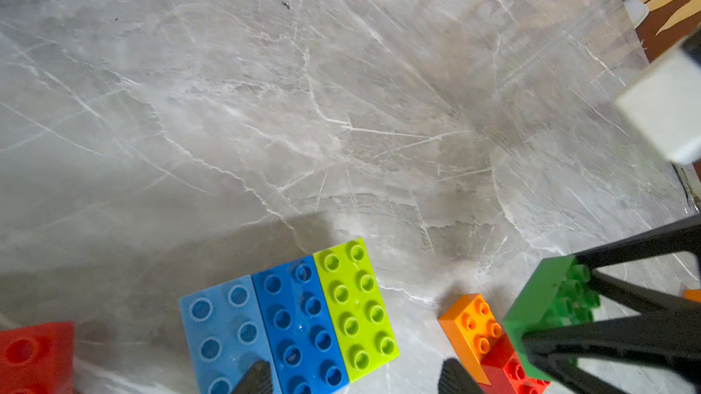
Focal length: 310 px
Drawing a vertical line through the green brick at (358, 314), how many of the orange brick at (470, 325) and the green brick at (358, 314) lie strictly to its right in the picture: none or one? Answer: one
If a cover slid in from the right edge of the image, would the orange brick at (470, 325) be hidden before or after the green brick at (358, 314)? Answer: before
